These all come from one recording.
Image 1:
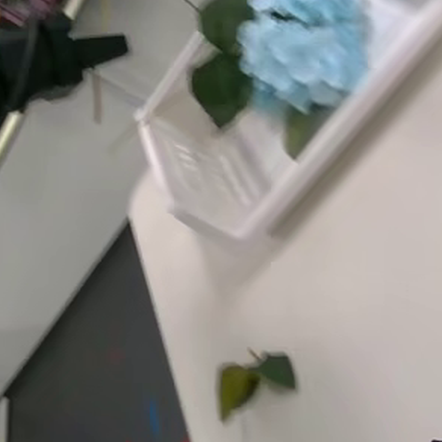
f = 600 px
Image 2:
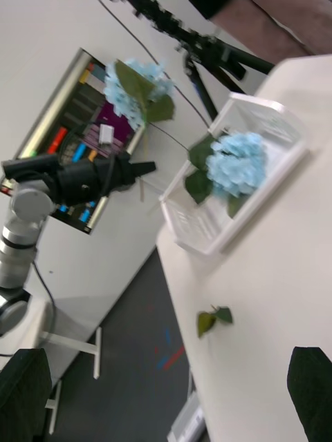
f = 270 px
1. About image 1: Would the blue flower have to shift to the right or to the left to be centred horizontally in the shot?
Left.
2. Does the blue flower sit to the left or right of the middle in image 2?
Right.
